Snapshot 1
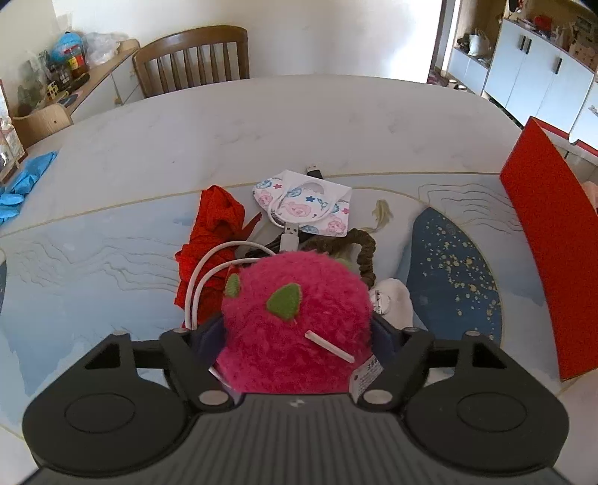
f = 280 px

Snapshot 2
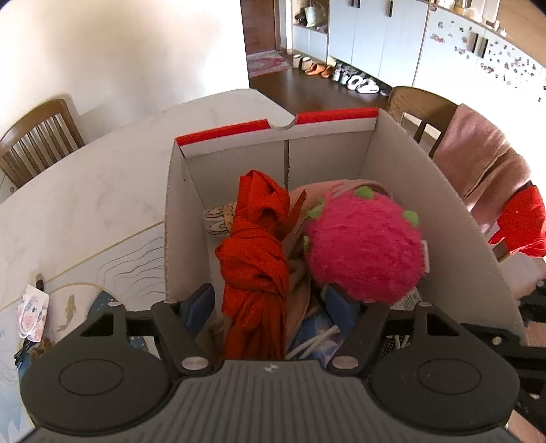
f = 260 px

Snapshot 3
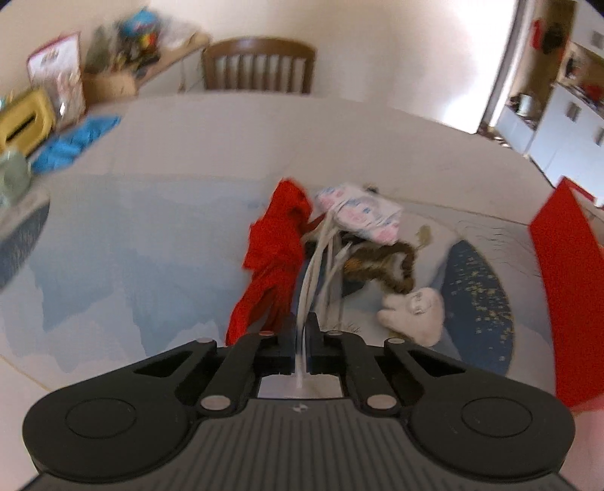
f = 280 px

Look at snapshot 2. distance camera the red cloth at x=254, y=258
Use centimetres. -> About 15.5 cm.
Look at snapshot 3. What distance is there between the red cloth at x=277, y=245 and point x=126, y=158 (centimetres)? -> The distance is about 32.4 cm.
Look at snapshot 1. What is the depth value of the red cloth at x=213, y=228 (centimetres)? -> I'd say 21.1 cm.
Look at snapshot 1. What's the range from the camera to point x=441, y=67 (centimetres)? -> That's 223.9 cm.
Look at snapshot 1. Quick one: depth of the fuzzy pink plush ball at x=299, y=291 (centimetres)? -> The camera is 12.6 cm from the fuzzy pink plush ball at x=299, y=291.
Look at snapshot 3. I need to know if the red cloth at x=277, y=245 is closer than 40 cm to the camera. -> yep
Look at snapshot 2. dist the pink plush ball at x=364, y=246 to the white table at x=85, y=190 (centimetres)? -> I'd say 41.3 cm.
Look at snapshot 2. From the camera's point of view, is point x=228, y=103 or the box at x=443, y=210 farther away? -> Farther: point x=228, y=103
